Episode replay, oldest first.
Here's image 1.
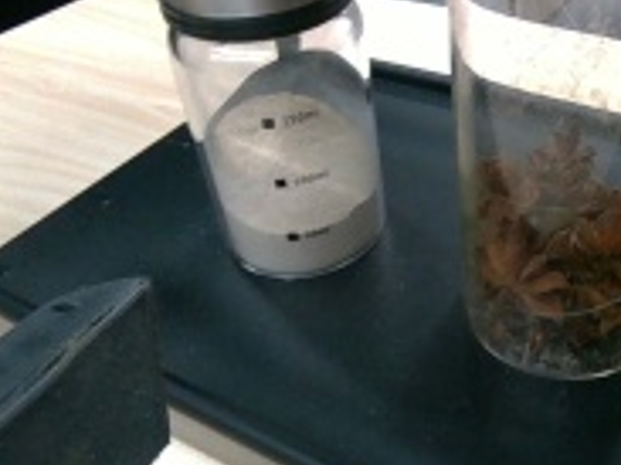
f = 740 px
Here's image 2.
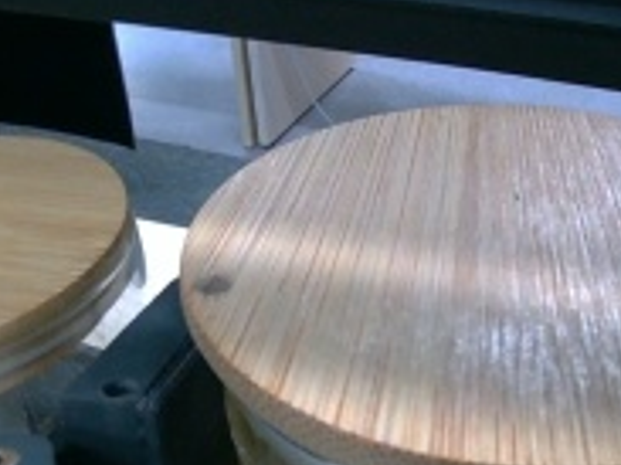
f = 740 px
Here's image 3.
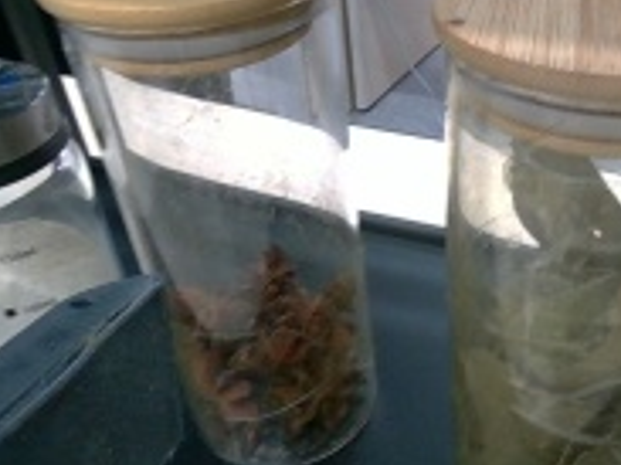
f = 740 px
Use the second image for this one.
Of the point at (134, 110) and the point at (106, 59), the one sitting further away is the point at (134, 110).
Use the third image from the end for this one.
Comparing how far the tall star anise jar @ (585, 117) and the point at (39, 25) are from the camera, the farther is the point at (39, 25).
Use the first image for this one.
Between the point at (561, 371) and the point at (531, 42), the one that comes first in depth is the point at (531, 42).
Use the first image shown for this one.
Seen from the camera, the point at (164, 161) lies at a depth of 33 centimeters.
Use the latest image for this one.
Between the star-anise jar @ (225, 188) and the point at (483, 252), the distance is 7 centimeters.
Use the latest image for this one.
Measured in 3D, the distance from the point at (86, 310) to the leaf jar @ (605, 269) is 9 centimeters.
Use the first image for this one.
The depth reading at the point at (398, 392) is 21 centimeters.
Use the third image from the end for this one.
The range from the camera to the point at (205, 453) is 22 centimeters.
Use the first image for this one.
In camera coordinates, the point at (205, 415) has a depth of 21 centimeters.
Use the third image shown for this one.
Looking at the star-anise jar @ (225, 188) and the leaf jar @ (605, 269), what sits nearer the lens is the leaf jar.
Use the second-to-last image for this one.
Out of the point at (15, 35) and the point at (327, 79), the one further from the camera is the point at (327, 79).
